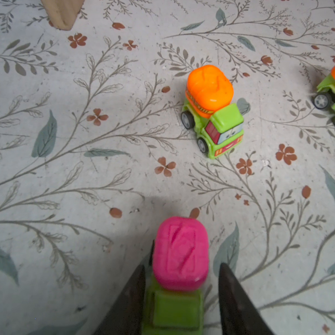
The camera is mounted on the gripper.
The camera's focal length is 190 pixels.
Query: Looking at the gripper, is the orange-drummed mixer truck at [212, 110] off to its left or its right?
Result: The answer is right.
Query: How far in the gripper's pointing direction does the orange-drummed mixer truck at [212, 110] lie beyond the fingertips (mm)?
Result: Around 59 mm to go.
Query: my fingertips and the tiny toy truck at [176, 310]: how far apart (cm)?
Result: Approximately 2 cm.
